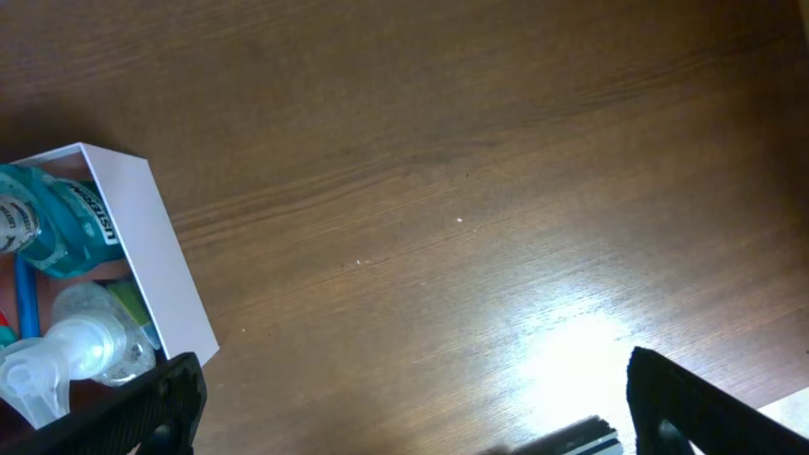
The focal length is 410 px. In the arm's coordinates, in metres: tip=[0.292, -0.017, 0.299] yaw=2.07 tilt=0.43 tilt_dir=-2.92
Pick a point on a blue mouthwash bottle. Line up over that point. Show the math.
Blue mouthwash bottle: at (57, 231)
Going straight down, the gripper lands at: (363, 256)
Gap right in the image ≈ -0.188 m
Gap up in the image ≈ 0.029 m
Image right, in the arm's axes = (cos(yaw), sin(yaw)) = (cos(2.07), sin(2.07)) = (-0.479, 0.878)
Image up, in the arm's axes = (-sin(yaw), cos(yaw)) = (-0.878, -0.479)
Move = gap right × image right + gap up × image up = -0.188 × (-0.479, 0.878) + 0.029 × (-0.878, -0.479) = (0.065, -0.179) m
Goal = tip + move = (0.292, -0.017) + (0.065, -0.179) = (0.357, -0.196) m
Length of the move = √(0.065² + (-0.179)²) = 0.190 m
Lined up before the move (within 0.02 m)? 0.190 ≥ 0.02, so no
